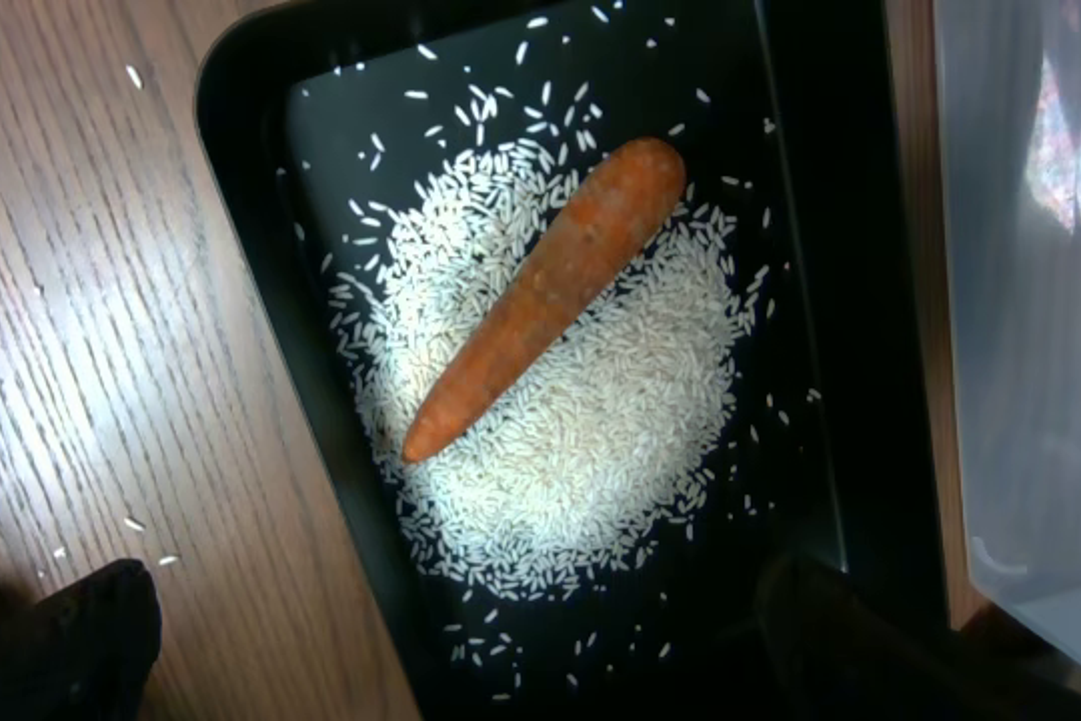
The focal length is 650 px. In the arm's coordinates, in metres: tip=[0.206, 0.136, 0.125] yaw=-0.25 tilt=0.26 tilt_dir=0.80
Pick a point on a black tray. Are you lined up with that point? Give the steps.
Black tray: pixel (785, 59)
Spot straight below the gripper: (401, 370)
Gap right in the picture ≈ 0.125 m
Gap up in the picture ≈ 0.104 m
Picture right, in the arm's axes = (cos(yaw), sin(yaw)) = (cos(-0.25), sin(-0.25)) = (0.969, -0.247)
Picture up, in the arm's axes = (-sin(yaw), cos(yaw)) = (0.247, 0.969)
Move = gap right * picture right + gap up * picture up = 0.125 * (0.969, -0.247) + 0.104 * (0.247, 0.969) = (0.147, 0.070) m
Goal = tip + move = (0.206, 0.136) + (0.147, 0.070) = (0.353, 0.206) m
Length of the move = sqrt(0.147^2 + 0.070^2) = 0.163 m
Lined up (within 0.02 m)? 0.163 >= 0.02, so no
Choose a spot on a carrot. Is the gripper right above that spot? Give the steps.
Carrot: pixel (613, 217)
Spot straight below the gripper: (401, 370)
Gap right in the picture ≈ 0.062 m
Gap up in the picture ≈ 0.053 m
Picture right, in the arm's axes = (cos(yaw), sin(yaw)) = (cos(-0.25), sin(-0.25)) = (0.969, -0.247)
Picture up, in the arm's axes = (-sin(yaw), cos(yaw)) = (0.247, 0.969)
Move = gap right * picture right + gap up * picture up = 0.062 * (0.969, -0.247) + 0.053 * (0.247, 0.969) = (0.073, 0.036) m
Goal = tip + move = (0.206, 0.136) + (0.073, 0.036) = (0.279, 0.172) m
Length of the move = sqrt(0.073^2 + 0.036^2) = 0.081 m
Lined up (within 0.02 m)? 0.081 >= 0.02, so no
